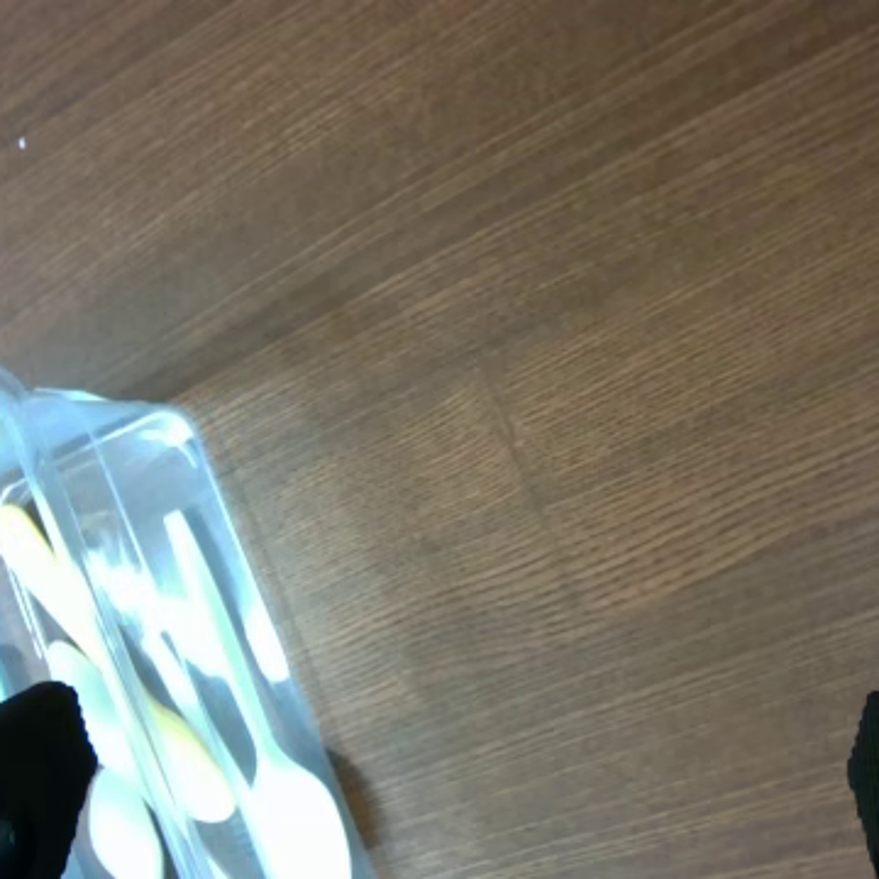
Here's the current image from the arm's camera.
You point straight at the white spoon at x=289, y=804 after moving 7cm to the left and 18cm down.
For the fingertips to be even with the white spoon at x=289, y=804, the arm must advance 14cm.
